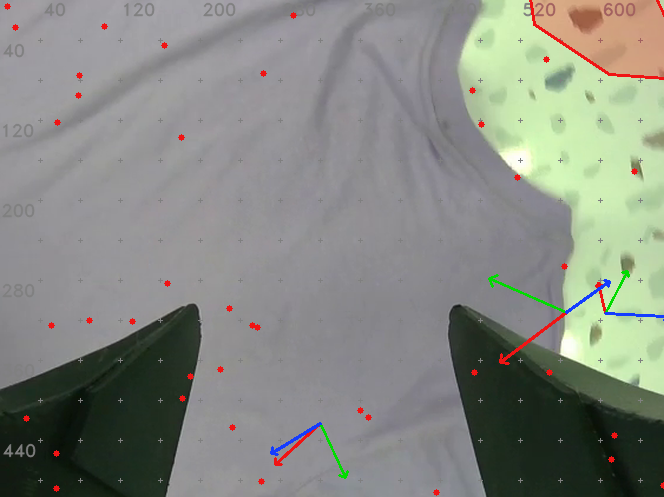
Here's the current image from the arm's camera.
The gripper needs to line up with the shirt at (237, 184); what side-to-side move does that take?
left by 0.064 metres
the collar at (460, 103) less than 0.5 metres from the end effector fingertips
yes
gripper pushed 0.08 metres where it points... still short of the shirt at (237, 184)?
yes
